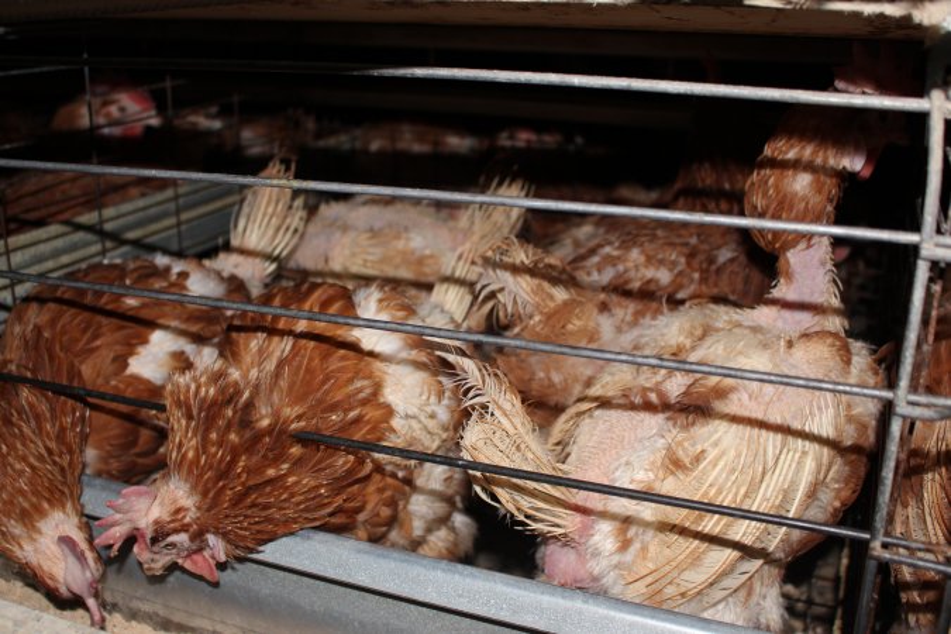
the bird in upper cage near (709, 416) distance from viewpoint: 31.8 in
